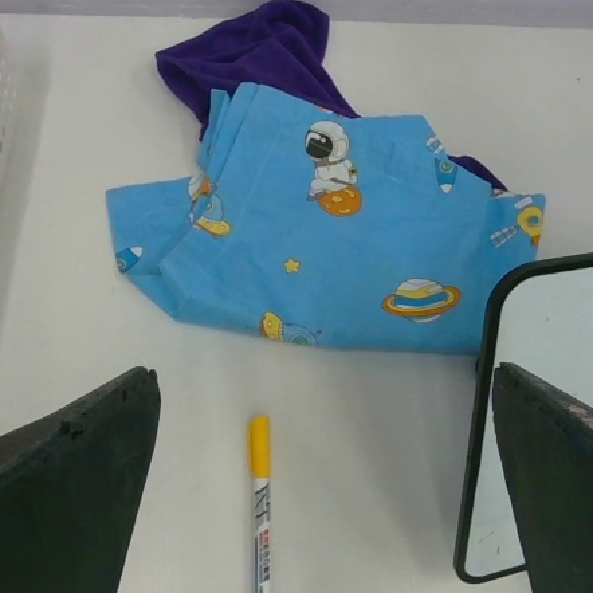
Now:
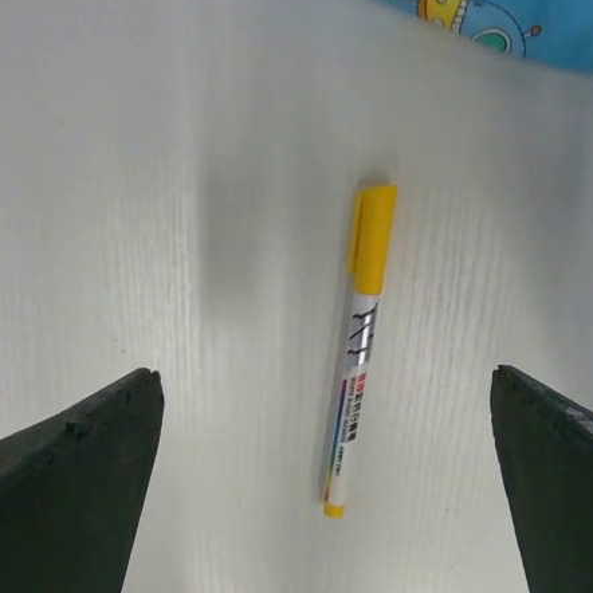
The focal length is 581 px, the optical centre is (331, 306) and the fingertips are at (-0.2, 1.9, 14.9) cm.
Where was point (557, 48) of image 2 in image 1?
[331, 337]
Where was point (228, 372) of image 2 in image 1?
[180, 546]
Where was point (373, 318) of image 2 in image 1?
[267, 492]
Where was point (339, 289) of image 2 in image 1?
[245, 481]
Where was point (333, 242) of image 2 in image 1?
[238, 454]
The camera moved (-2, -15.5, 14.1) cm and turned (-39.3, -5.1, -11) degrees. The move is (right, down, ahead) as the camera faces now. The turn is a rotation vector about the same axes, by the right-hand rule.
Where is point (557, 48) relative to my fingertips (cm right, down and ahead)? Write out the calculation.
Same point in image 1: (331, 337)
Lens distortion: small
Without the rotation = (331, 337) rotated by (39.3, 5.1, 11) degrees = (430, -113)
Disparity in y = -113 - 48 = -161 px
Pixels from centre = -113 - 306 = -419 px
Depth = (focal length × move down - pixels from centre × move ahead) / disparity = (581 × (-15.5) - (-419) × 14.1) / (-161) = (-9005.5 - (-5907.9)) / (-161) = -3097.6 / (-161) = 19.2 cm
Right of the camera = (x - centre x) × depth / focal length = (557 - 331) × 19.2 / 581 = 7.5 cm
Down from the camera = (y - centre y) × depth / focal length = (48 - 306) × 19.2 / 581 = -8.5 cm
From the fingertips = (right, down, depth) - fingertips = (7.5, -8.5, 19.2) - (-0.2, 1.9, 14.9) = (7.7, -10.4, 4.3) cm
Between the fingers? no
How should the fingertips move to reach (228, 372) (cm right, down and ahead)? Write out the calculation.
Same point in image 1: (180, 546)
Lens distortion: small
Without the rotation = (180, 546) rotated by (39.3, 5.1, 11) degrees = (236, 104)
Disparity in y = 104 - 372 = -268 px
Pixels from centre = 104 - 306 = -202 px
Depth = (focal length × move down - pixels from centre × move ahead) / disparity = (581 × (-15.5) - (-202) × 14.1) / (-268) = (-9005.5 - (-2848.2)) / (-268) = -6157.3 / (-268) = 23.0 cm
Right of the camera = (x - centre x) × depth / focal length = (228 - 331) × 23.0 / 581 = -4.1 cm
Down from the camera = (y - centre y) × depth / focal length = (372 - 306) × 23.0 / 581 = 2.6 cm
From the fingertips = (right, down, depth) - fingertips = (-4.1, 2.6, 23.0) - (-0.2, 1.9, 14.9) = (-3.9, 0.7, 8.1) cm
Between the fingers? no
